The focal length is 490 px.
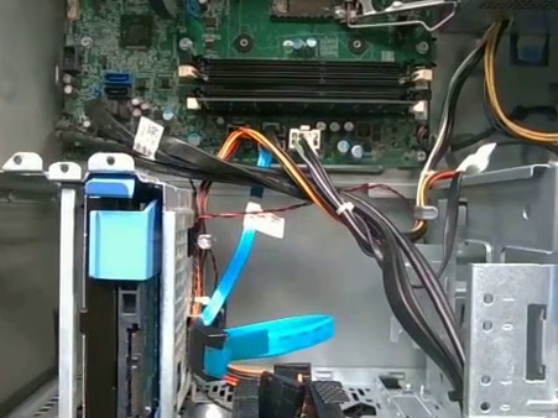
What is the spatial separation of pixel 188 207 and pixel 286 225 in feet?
0.347

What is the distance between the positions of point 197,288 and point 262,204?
0.061 m

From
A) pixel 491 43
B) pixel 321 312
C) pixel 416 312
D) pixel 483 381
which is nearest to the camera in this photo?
pixel 483 381

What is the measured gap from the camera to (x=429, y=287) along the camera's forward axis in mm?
241

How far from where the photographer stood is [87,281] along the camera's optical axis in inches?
7.34

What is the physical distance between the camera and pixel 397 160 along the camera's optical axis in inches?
12.99

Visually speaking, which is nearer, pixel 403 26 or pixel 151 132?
pixel 151 132

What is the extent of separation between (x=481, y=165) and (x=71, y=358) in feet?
0.688

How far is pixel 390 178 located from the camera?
0.337m

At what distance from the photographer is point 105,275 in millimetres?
183

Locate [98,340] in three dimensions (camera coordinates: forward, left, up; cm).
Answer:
(18.7, 7.1, -5.1)

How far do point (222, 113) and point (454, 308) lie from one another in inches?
7.13

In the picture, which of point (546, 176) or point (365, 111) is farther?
point (365, 111)

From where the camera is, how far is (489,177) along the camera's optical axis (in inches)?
9.15

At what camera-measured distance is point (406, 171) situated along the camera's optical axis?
1.108ft

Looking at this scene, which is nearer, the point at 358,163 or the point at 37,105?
the point at 37,105

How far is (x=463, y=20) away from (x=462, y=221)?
137 mm

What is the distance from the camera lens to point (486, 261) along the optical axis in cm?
24.3

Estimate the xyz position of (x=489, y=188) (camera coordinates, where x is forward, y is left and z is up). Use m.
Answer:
(0.242, -0.101, 0.010)

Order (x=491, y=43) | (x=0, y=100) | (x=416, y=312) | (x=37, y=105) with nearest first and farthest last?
1. (x=416, y=312)
2. (x=0, y=100)
3. (x=37, y=105)
4. (x=491, y=43)

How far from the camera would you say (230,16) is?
325 millimetres

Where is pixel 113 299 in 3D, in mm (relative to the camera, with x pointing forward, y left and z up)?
(187, 64, -35)

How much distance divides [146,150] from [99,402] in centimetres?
12.8
